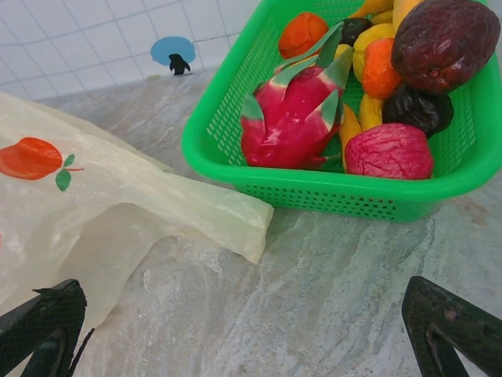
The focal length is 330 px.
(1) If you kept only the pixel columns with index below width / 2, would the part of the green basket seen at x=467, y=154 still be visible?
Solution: no
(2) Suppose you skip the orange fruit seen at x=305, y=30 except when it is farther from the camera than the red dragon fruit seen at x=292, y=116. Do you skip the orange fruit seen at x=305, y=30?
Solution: no
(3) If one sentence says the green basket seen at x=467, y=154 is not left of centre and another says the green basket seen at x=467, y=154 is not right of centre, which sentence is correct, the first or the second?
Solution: the first
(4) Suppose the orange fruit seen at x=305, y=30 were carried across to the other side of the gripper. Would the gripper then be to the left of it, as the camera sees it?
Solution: no
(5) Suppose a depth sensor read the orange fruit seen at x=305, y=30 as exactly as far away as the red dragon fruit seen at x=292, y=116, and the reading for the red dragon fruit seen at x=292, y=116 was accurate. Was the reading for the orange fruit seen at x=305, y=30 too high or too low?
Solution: too low
